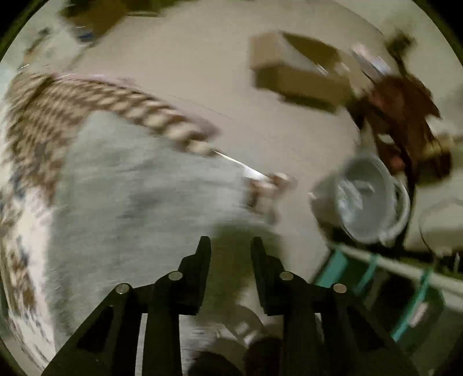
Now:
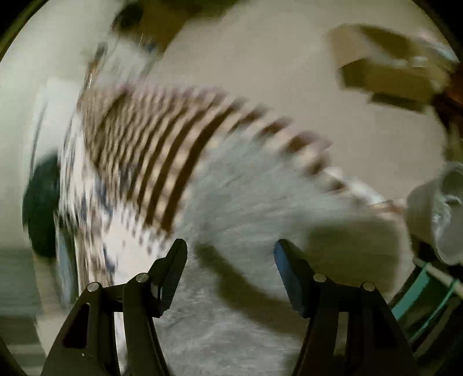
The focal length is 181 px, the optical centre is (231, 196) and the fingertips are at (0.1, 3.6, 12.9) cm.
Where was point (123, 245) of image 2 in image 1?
[31, 232]
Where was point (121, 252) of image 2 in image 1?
[30, 240]
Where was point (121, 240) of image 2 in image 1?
[30, 228]
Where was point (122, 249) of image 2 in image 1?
[31, 236]
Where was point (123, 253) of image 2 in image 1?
[31, 241]
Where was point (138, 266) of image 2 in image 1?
[43, 252]
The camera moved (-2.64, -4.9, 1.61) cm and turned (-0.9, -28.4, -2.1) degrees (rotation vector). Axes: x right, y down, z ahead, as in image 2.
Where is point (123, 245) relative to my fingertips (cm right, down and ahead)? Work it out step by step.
Match in image 1: (31, 232)
Lens distortion: too large to triangulate
Depth by eye ≈ 22.8 cm
Right of the camera ≈ -16.0 cm
Down from the camera ≈ 7.2 cm
Offset = (right, down, depth) - fingertips = (-16.0, 7.2, 22.8) - (0.1, 3.6, 12.9) = (-16.1, 3.6, 9.9) cm
Would closing now pinch that exact spot? no
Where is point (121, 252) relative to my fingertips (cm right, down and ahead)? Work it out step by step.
Match in image 1: (30, 240)
Lens distortion: too large to triangulate
Depth by eye ≈ 23.2 cm
Right of the camera ≈ -17.1 cm
Down from the camera ≈ 8.7 cm
Offset = (right, down, depth) - fingertips = (-17.1, 8.7, 23.2) - (0.1, 3.6, 12.9) = (-17.2, 5.1, 10.3) cm
Would closing now pinch that exact spot? no
